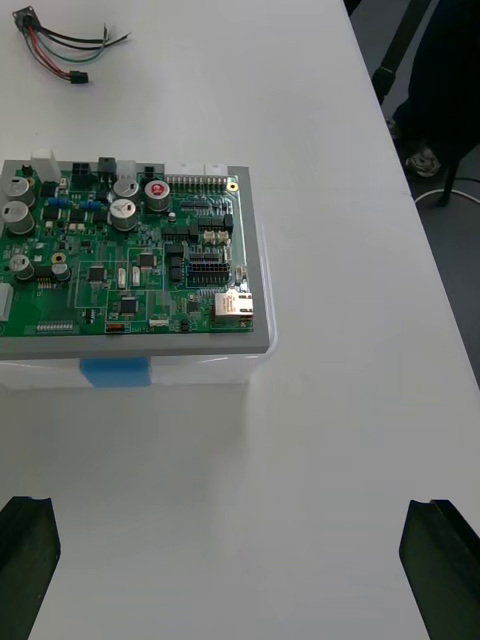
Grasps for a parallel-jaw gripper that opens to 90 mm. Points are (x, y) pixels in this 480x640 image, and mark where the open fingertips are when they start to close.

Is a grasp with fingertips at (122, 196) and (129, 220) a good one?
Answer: No

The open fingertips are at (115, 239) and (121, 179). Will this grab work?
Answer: Yes

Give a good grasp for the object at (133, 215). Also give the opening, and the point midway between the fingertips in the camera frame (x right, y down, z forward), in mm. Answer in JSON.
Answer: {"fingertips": [[121, 248], [133, 173]], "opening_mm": 70, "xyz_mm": [-78, -82, 286]}

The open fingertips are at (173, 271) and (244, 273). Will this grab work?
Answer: Yes

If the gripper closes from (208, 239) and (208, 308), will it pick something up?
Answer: No

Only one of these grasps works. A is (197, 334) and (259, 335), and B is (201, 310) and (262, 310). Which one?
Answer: B

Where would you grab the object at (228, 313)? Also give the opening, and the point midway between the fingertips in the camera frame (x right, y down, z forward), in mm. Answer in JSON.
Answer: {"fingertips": [[230, 284], [233, 338]], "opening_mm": 39, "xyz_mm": [-2, -7, 261]}

